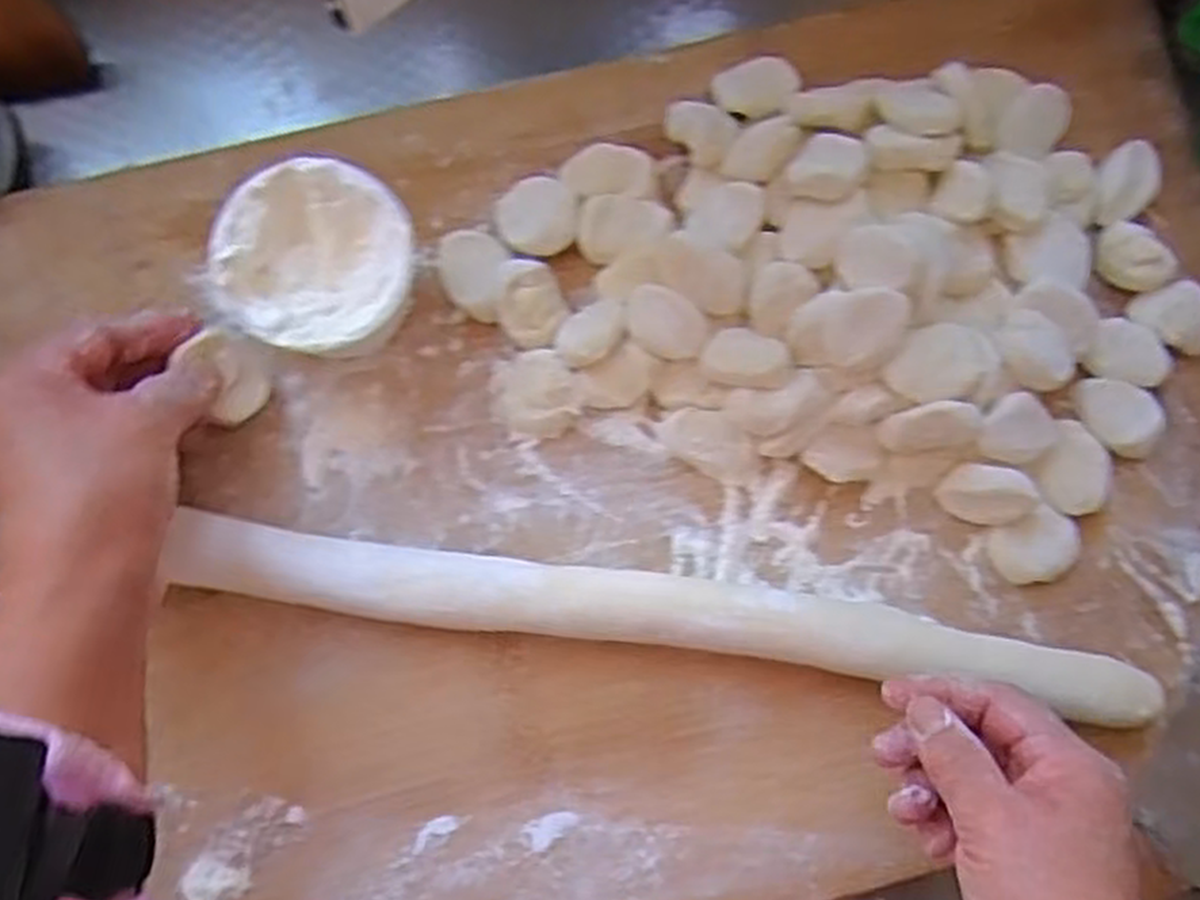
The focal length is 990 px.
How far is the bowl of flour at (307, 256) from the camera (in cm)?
41.2
